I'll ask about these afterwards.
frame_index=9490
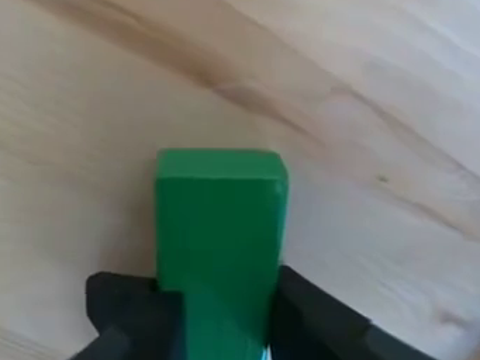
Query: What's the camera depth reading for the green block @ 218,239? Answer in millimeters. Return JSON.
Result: {"result_mm": 84}
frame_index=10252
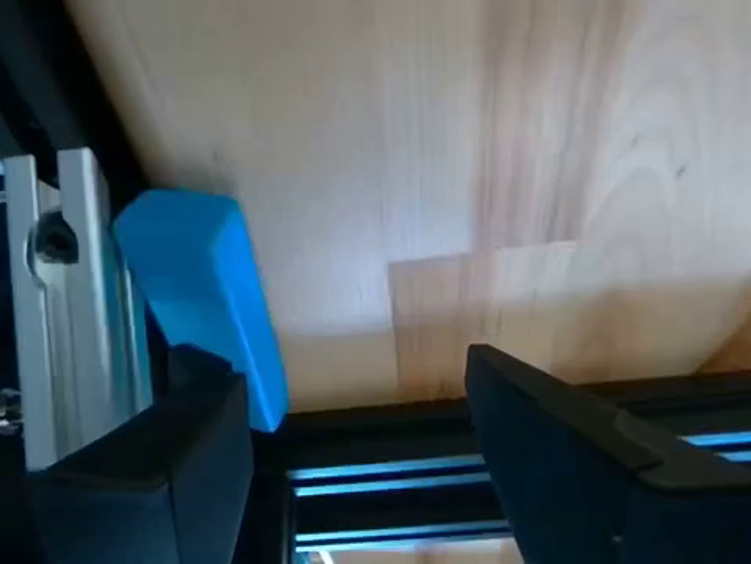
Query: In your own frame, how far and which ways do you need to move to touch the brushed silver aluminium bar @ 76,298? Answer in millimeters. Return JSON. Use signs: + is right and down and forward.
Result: {"right_mm": -60, "down_mm": -18, "forward_mm": -3}
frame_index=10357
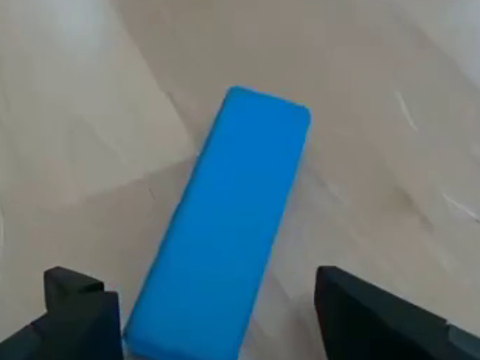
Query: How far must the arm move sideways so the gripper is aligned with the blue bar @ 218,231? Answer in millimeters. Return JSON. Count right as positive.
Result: {"right_mm": -4}
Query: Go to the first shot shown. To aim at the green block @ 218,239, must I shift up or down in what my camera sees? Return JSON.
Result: {"result": "up"}
